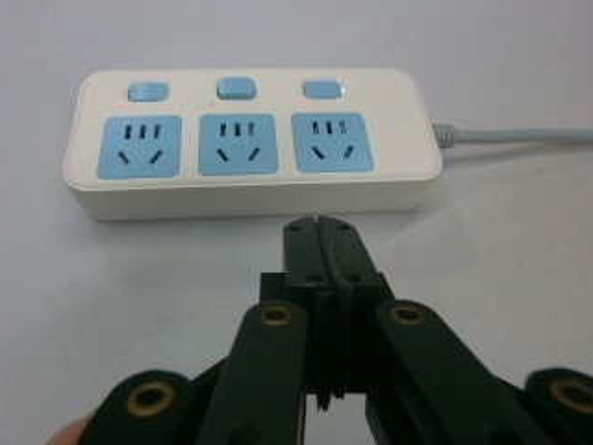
Prompt: How far does the camera sit from the strip near (252, 139)? Give it in inches. Digits only.
Response: 7.1

Prompt: Camera distance of the blue switches near (238, 89)? Give it in inches. Digits only.
Response: 7.5

Prompt: What depth does the camera see the point at (330, 414) at? Give it in inches. Digits only.
Response: 6.1

Prompt: For this image, determine the depth of the point at (214, 260). Give it in inches. Digits only.
Response: 7.1

